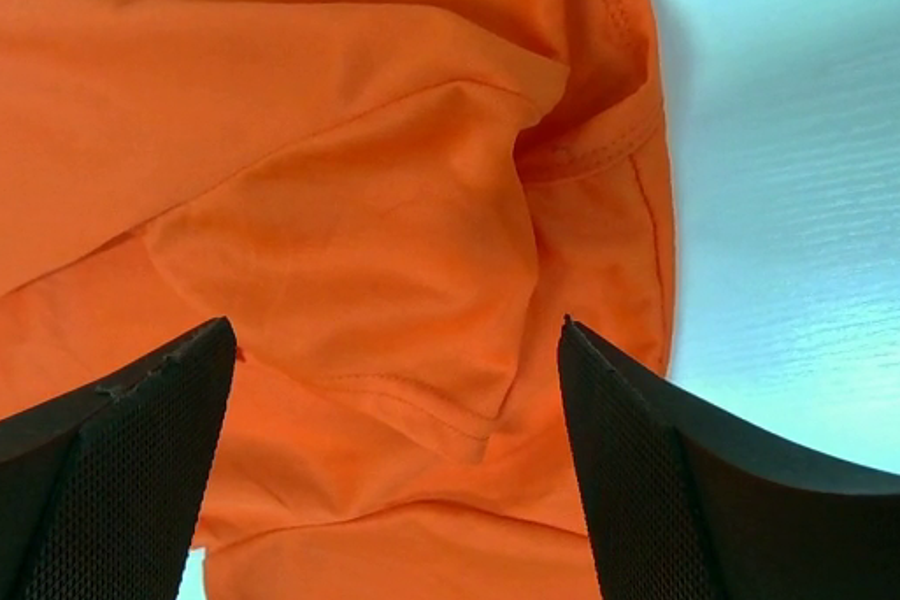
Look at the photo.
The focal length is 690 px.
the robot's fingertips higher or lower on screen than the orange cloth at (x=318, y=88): Lower.
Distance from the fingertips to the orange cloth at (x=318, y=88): 0.107 m.
